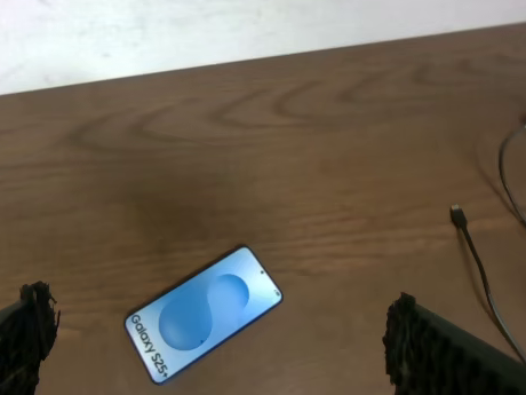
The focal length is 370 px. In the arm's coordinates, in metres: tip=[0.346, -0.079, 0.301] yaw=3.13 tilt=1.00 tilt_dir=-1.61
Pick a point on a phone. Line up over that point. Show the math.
Phone: at (182, 325)
Going straight down, the gripper lands at: (200, 388)
Offset right in the picture ≈ -0.021 m
Offset up in the picture ≈ 0.056 m
Picture right, in the arm's axes = (cos(yaw), sin(yaw)) = (cos(3.13), sin(3.13)) = (-1.000, 0.012)
Picture up, in the arm's axes = (-sin(yaw), cos(yaw)) = (-0.012, -1.000)
Move = offset right · picture right + offset up · picture up = -0.021 · (-1.000, 0.012) + 0.056 · (-0.012, -1.000) = (0.020, -0.056) m
Target = tip + move = (0.346, -0.079) + (0.020, -0.056) = (0.366, -0.135) m
Distance to move = √(0.020² + (-0.056)²) = 0.059 m
Already lined up (within 0.02 m)? 0.059 ≥ 0.02, so no
